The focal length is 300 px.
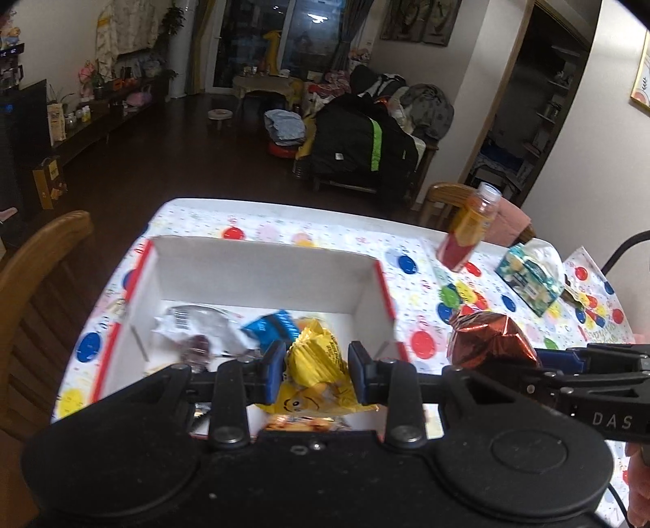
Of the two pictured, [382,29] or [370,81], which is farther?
[382,29]

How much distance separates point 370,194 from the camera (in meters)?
2.201

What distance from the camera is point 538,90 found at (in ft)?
7.668

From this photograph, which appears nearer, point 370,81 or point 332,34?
point 370,81

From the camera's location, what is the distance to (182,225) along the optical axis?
1.637 ft

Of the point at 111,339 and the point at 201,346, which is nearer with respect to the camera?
the point at 111,339

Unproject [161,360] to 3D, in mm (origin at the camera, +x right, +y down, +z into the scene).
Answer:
(-189, 100, 319)

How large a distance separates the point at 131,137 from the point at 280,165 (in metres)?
1.633

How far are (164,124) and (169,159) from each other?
39.80 inches

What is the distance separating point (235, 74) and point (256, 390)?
501.0 cm

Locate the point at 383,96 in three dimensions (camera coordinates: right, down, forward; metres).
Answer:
(0.600, -1.687, 2.426)

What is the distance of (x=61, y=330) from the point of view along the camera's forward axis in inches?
17.69

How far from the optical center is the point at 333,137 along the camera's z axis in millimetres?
1744

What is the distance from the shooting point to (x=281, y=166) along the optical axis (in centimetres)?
233.9

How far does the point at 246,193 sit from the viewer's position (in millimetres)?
1947

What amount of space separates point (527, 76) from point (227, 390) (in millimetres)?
4341

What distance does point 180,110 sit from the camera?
312.1cm

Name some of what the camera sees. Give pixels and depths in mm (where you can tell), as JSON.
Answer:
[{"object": "crumpled yellow plastic snack bag", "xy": [315, 358], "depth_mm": 139}, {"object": "open red-and-white cardboard box", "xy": [264, 264], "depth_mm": 361}, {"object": "wooden chair", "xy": [37, 260]}]
